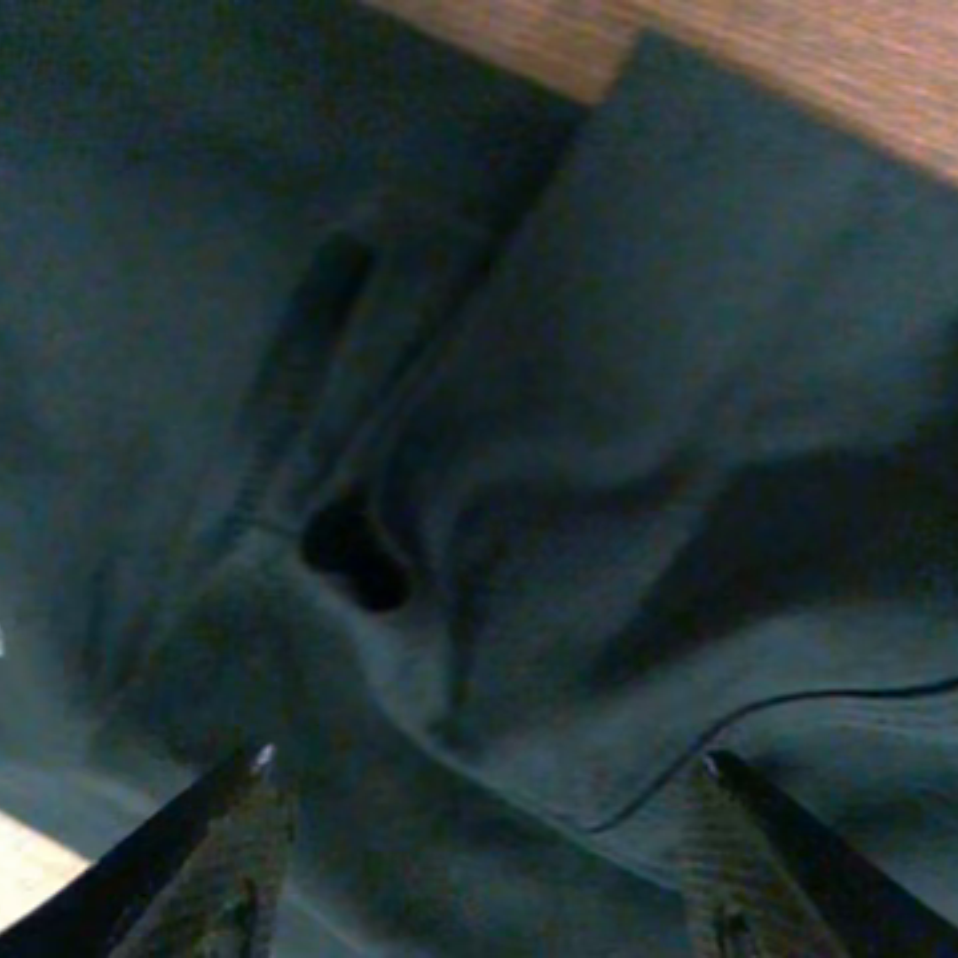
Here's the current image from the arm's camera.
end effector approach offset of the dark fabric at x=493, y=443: 8.5 centimeters
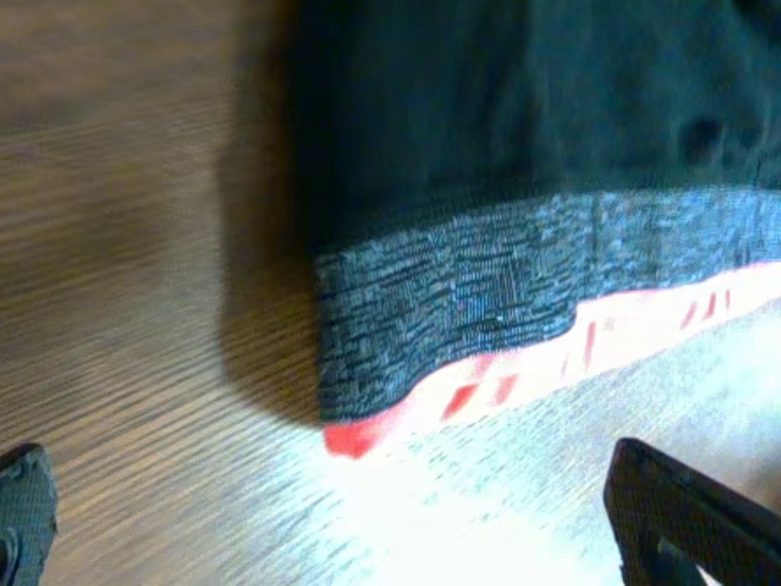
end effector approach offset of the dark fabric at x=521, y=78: 8.5 centimeters
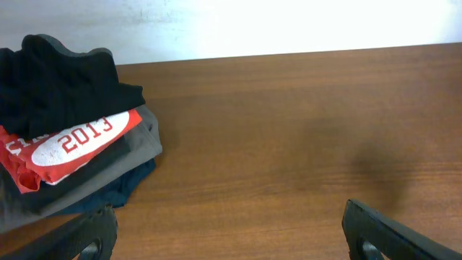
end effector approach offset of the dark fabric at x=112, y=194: 23.5 centimeters
